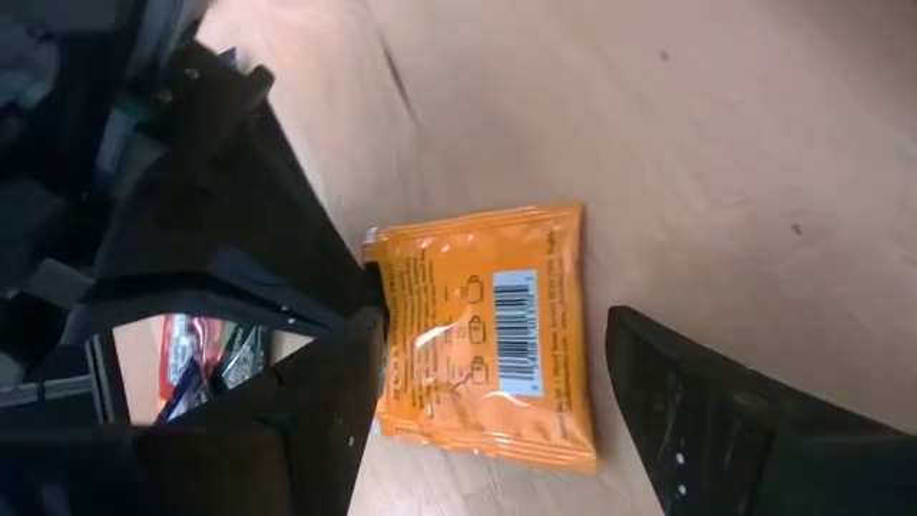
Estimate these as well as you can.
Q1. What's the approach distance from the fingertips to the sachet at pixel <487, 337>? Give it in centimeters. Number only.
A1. 0.8

